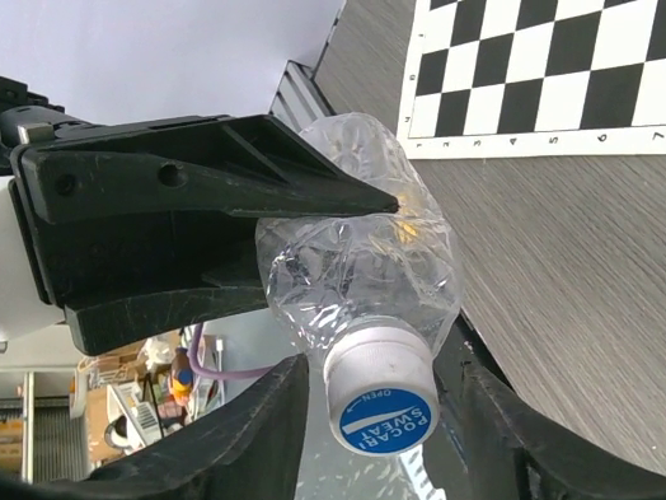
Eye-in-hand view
The forward offset of the chessboard at 545,76 from the gripper's fingertips along the tool axis is 10.8 inches.
Laterally, the chessboard at 545,76 lies away from the gripper tips by 4.2 inches to the right.
